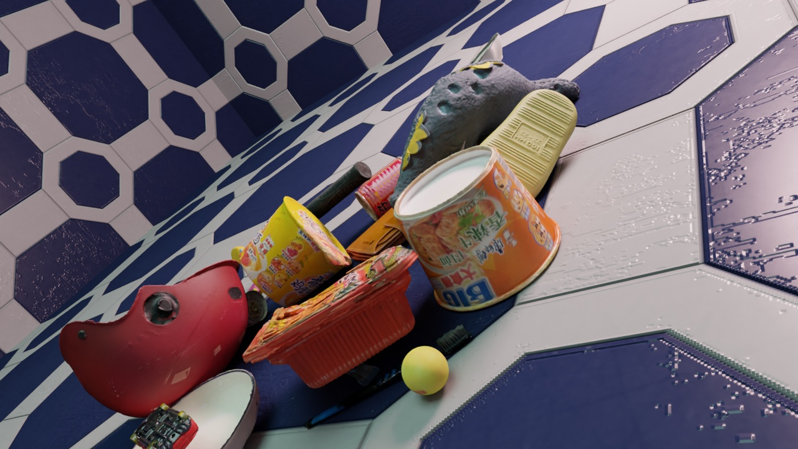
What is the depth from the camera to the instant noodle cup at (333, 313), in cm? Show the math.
Edge pixels: (242, 355), (416, 259)
Actual size across the view ≈ 20.1 cm
Size in pixels = √((416 − 242)² + (355 − 259)²) = 199 px
Focal length ≈ 570 px
Depth = focal length × actual size / size in pixels = 570 × 20.1 / 199 = 57.6 cm
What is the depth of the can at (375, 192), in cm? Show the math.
Edge pixels: (356, 199), (401, 158)
Actual size across the view ≈ 9.7 cm
Size in pixels = √((401 − 356)² + (199 − 158)²) = 61 px
Depth = focal length × actual size / size in pixels = 570 × 9.7 / 61 = 90.6 cm
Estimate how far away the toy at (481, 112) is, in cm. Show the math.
Edge pixels: (390, 197), (580, 89)
Actual size across the view ≈ 30.5 cm
Size in pixels = √((580 − 390)² + (197 − 89)²) = 219 px
Depth = focal length × actual size / size in pixels = 570 × 30.5 / 219 = 79.4 cm
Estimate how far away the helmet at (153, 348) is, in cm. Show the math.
Edge pixels: (79, 382), (247, 299)
Actual size across the view ≈ 24.6 cm
Size in pixels = √((247 − 79)² + (382 − 299)²) = 187 px
Depth = focal length × actual size / size in pixels = 570 × 24.6 / 187 = 75.0 cm
